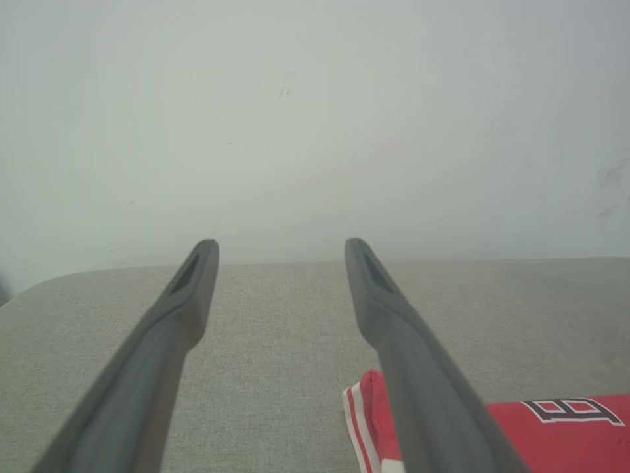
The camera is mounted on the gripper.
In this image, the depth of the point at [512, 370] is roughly 30.9 cm.
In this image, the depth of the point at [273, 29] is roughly 52.6 cm.
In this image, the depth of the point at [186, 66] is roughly 53.1 cm.
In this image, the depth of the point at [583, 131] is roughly 67.2 cm.
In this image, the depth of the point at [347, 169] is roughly 63.9 cm.
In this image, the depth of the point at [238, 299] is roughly 40.3 cm.
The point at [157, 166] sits 59.7 cm from the camera.
